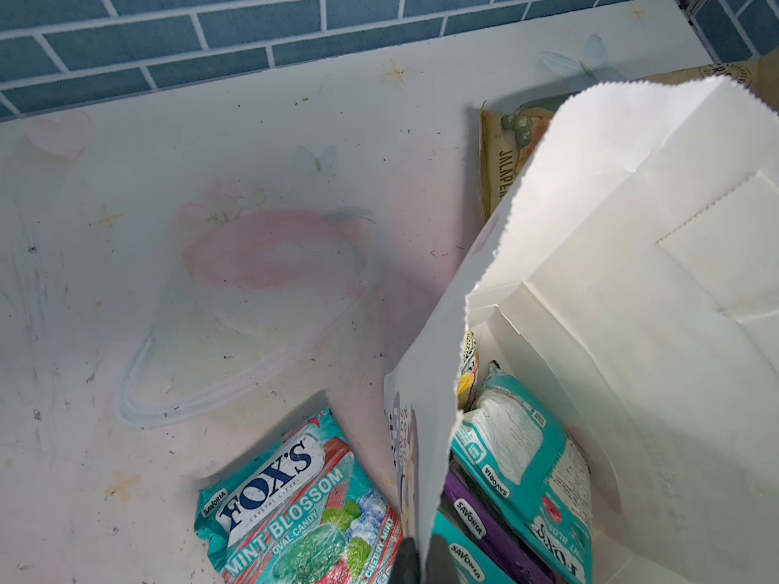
Query: Is the teal pouch seen at column 514, row 449 closer to the image's left edge than to its right edge?
A. no B. yes
Result: A
Query: Which side edge, left or right, would the teal pouch seen at column 514, row 449 leave the frame through if it took the longest horizontal path out?
A. left B. right
Result: A
